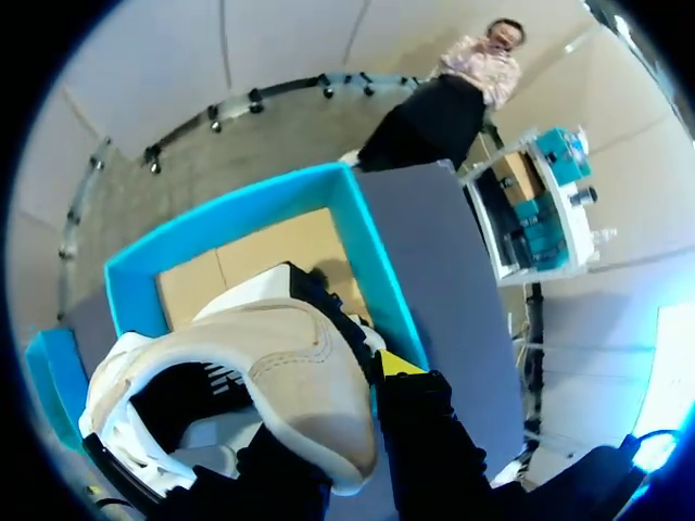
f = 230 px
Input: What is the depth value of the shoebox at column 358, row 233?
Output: Close to 0.294 m.
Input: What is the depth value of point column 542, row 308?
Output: Close to 1.451 m.
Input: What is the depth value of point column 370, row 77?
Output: Close to 1.385 m.
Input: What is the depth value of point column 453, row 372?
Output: Close to 0.417 m.
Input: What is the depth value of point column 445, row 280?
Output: Close to 0.445 m.
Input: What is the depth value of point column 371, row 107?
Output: Close to 1.390 m.
